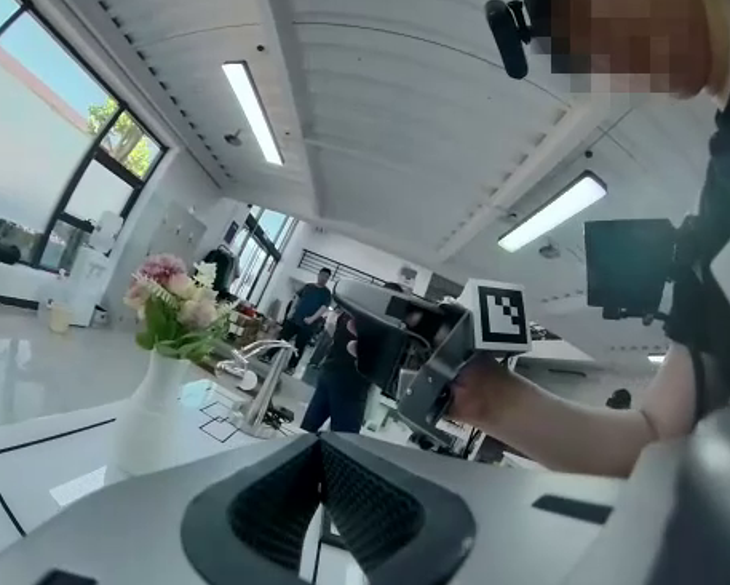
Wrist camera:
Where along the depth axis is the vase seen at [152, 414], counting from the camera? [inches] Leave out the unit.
9.0
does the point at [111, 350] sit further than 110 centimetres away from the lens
Yep
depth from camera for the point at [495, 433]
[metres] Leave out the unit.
0.218
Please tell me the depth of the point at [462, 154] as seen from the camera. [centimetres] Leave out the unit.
194.6
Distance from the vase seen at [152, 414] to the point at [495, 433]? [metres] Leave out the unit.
0.430
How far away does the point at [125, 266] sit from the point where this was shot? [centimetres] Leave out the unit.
206.4
